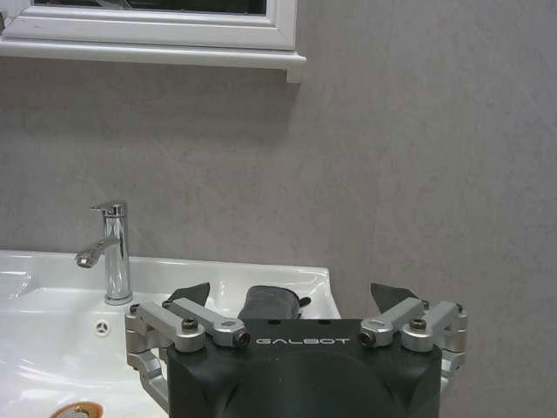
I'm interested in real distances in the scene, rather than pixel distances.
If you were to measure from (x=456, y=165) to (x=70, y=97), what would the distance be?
780mm

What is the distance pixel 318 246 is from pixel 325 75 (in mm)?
339

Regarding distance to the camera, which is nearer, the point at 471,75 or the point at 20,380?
the point at 20,380

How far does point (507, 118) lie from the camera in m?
0.655

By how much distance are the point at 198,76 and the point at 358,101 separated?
1.032 feet

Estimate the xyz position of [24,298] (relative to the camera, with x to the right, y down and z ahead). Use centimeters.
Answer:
(-47.3, 16.4, 63.7)

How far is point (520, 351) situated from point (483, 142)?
449 millimetres

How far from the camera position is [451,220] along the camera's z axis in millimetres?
685

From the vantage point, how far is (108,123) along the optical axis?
67.7 cm

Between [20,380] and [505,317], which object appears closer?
[20,380]

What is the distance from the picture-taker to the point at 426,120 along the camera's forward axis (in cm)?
66.1

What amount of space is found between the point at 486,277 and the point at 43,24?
93.5cm

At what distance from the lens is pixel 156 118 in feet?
2.208

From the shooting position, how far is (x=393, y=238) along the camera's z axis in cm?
69.4

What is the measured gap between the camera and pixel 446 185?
67.6 cm

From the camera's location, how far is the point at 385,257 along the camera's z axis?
0.699 metres

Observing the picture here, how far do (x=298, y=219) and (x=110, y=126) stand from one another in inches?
16.58

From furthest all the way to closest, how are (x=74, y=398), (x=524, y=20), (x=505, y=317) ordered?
(x=505, y=317)
(x=524, y=20)
(x=74, y=398)

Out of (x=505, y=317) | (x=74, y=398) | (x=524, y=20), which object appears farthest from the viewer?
(x=505, y=317)

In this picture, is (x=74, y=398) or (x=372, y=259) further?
(x=372, y=259)

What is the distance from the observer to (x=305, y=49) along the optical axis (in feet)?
2.133

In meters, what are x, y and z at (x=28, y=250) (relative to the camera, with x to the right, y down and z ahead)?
(-0.523, 0.082, 0.715)

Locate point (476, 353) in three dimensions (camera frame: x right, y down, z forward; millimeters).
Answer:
(431, 304, 718)
